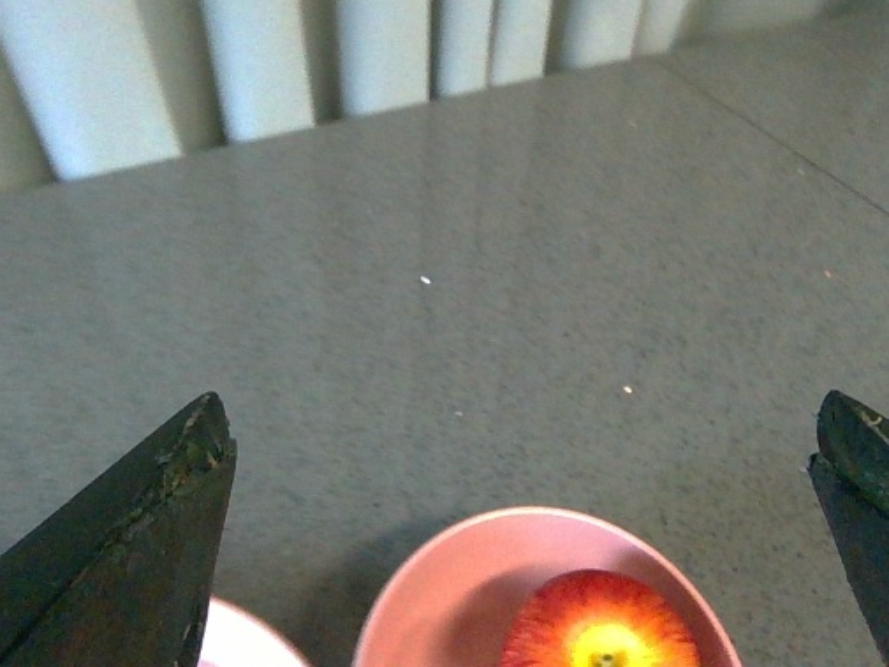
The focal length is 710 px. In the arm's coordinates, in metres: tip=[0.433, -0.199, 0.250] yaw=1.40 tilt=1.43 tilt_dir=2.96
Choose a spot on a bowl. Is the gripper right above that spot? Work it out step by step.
Bowl: pixel (448, 599)
Where the gripper would land: below the image
Offset right in the image ≈ 0.005 m
Offset up in the image ≈ 0.063 m
Image right, in the arm's axes = (cos(yaw), sin(yaw)) = (cos(1.40), sin(1.40)) = (0.170, 0.985)
Image up, in the arm's axes = (-sin(yaw), cos(yaw)) = (-0.985, 0.170)
Move = offset right × image right + offset up × image up = 0.005 × (0.170, 0.985) + 0.063 × (-0.985, 0.170) = (-0.061, 0.016) m
Goal = tip + move = (0.433, -0.199) + (-0.061, 0.016) = (0.372, -0.183) m
Distance to move = √((-0.061)² + 0.016²) = 0.063 m
Lined up (within 0.02 m)? 0.063 ≥ 0.02, so no
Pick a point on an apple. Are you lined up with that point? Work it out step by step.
Apple: pixel (601, 627)
Where the gripper would land: below the image
Offset right in the image ≈ 0.056 m
Offset up in the image ≈ 0.041 m
Image right, in the arm's axes = (cos(yaw), sin(yaw)) = (cos(1.40), sin(1.40)) = (0.170, 0.985)
Image up, in the arm's axes = (-sin(yaw), cos(yaw)) = (-0.985, 0.170)
Move = offset right × image right + offset up × image up = 0.056 × (0.170, 0.985) + 0.041 × (-0.985, 0.170) = (-0.031, 0.062) m
Goal = tip + move = (0.433, -0.199) + (-0.031, 0.062) = (0.402, -0.137) m
Distance to move = √((-0.031)² + 0.062²) = 0.069 m
Lined up (within 0.02 m)? 0.069 ≥ 0.02, so no
